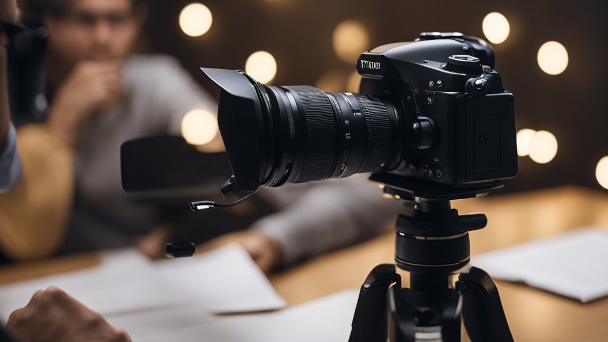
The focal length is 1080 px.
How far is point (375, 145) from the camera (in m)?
0.892
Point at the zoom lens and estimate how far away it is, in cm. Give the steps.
Position in the image: (325, 134)
Endpoints: (265, 133), (399, 136)
Apparent span = √((399 - 265)² + (136 - 133)²) = 134 px
Physical span ≈ 10.9 cm
Depth = focal length × physical span / apparent span = 1080 × 10.9 / 134 = 87.9 cm
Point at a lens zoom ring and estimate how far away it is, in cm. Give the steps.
Position in the image: (317, 133)
Endpoints: (315, 88), (320, 179)
Apparent span = √((320 - 315)² + (179 - 88)²) = 91 px
Physical span ≈ 7.4 cm
Depth = focal length × physical span / apparent span = 1080 × 7.4 / 91 = 87.8 cm
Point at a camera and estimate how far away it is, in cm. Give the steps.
Position in the image: (377, 123)
Endpoints: (221, 136), (513, 106)
Apparent span = √((513 - 221)² + (136 - 106)²) = 294 px
Physical span ≈ 23.9 cm
Depth = focal length × physical span / apparent span = 1080 × 23.9 / 294 = 87.8 cm
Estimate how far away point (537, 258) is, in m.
1.178
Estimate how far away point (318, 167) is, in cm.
87.7
